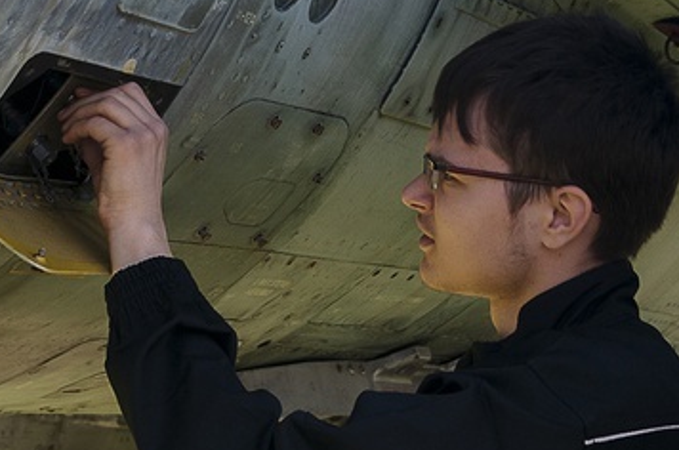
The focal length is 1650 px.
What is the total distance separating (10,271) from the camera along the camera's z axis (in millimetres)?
3678

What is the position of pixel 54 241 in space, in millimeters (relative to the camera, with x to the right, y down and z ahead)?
(-560, 31, 3274)

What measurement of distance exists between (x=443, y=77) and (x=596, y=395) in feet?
2.15

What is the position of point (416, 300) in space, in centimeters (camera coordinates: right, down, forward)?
(24, 23, 515)

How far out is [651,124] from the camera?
8.15 ft

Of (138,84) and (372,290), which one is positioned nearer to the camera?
(138,84)

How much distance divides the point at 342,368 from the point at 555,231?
2924mm

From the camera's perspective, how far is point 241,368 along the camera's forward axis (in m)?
5.14

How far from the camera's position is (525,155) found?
2451mm

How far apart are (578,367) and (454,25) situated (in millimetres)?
2075

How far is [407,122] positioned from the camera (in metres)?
4.25

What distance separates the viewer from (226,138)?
3765 millimetres

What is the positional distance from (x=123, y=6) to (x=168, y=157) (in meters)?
0.49

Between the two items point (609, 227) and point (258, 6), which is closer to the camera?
point (609, 227)

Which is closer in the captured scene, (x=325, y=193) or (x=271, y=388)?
(x=325, y=193)

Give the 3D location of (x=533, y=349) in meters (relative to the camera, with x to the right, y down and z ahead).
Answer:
(0.27, 0.18, 2.34)

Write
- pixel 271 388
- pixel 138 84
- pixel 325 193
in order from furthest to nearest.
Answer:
pixel 271 388 → pixel 325 193 → pixel 138 84

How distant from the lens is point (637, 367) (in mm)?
2266

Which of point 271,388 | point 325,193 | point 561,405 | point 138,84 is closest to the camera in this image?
point 561,405

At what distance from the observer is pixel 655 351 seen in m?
2.34

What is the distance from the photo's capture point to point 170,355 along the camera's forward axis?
2.35 meters

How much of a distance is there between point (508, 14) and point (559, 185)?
196 centimetres

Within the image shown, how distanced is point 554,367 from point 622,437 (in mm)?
130
